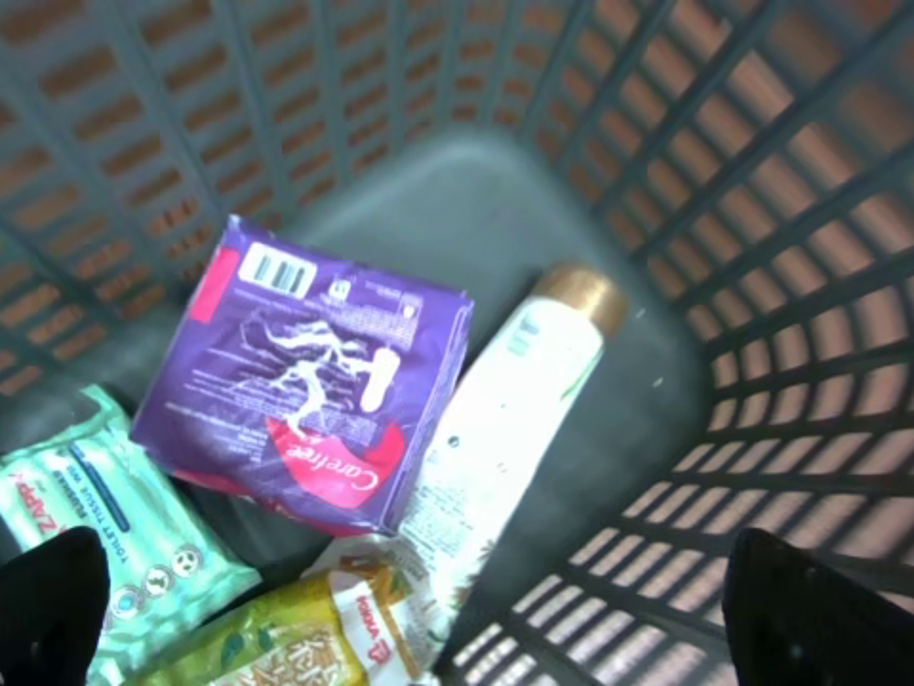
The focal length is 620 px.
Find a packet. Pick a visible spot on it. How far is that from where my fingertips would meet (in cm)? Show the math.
Where the fingertips would meet: pixel (399, 564), depth: about 9.5 cm
Packet: pixel (80, 479), depth: about 29.1 cm
Ahead = object depth - fingertip depth = 29.1 - 9.5 = 19.6 cm
Right of the fingertips: about -15.3 cm
Down from the fingertips: about 3.0 cm
Straight-line distance = sqrt(ahead^2 + right^2 + down^2) = sqrt(19.6^2 + (-15.3)^2 + 3.0^2) = 25.0 cm
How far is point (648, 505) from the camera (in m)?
0.30
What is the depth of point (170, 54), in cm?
21.4
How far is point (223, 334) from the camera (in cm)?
27.9
